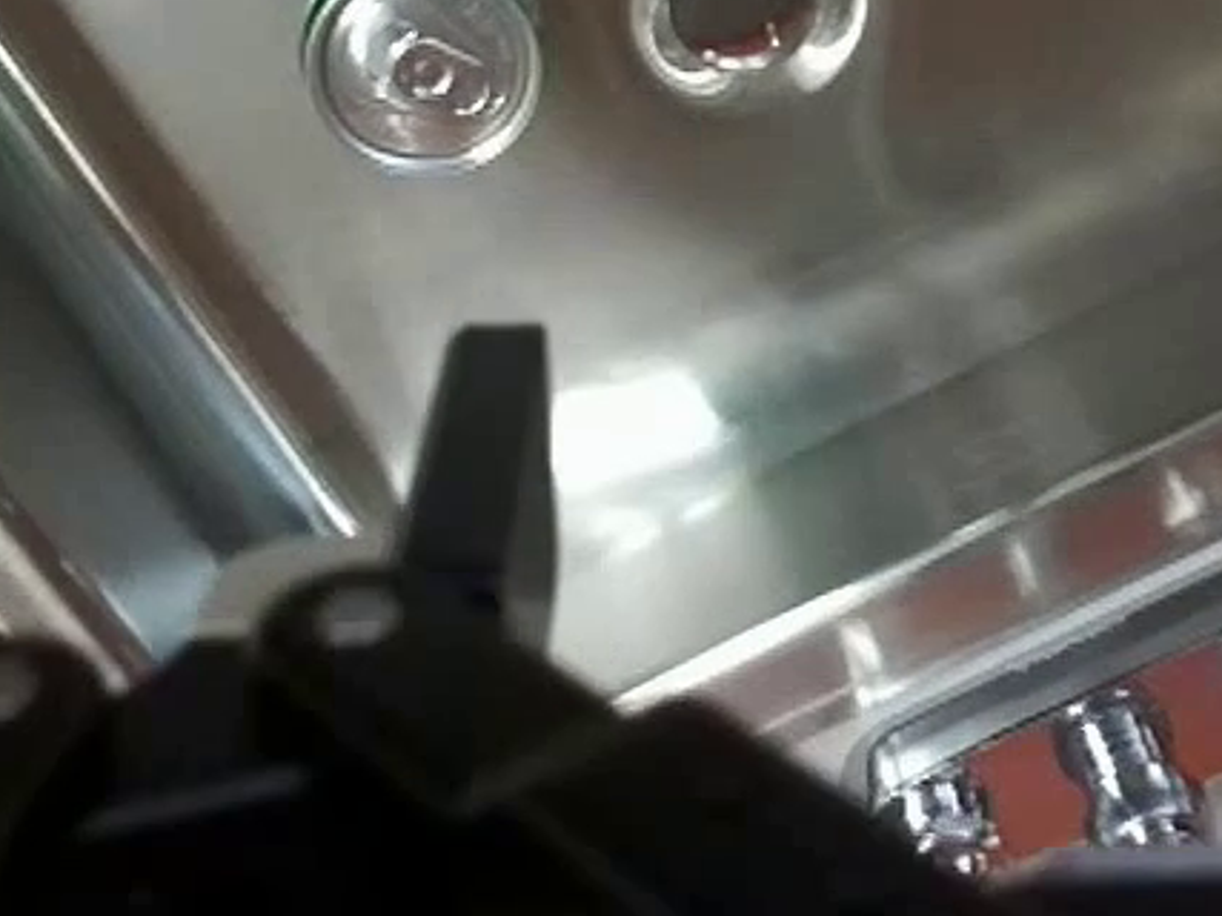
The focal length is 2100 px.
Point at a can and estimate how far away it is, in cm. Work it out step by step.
Pixel: (427, 64)
Endpoints: (313, 1), (533, 1)
Size in the image = 533 - 313 = 220 px
Physical size ≈ 5.0 cm
Depth = focal length * physical size / size in the image = 2100 * 5.0 / 220 = 47.7 cm
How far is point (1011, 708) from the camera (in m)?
0.581
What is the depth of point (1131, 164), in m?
0.611
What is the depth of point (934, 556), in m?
0.586
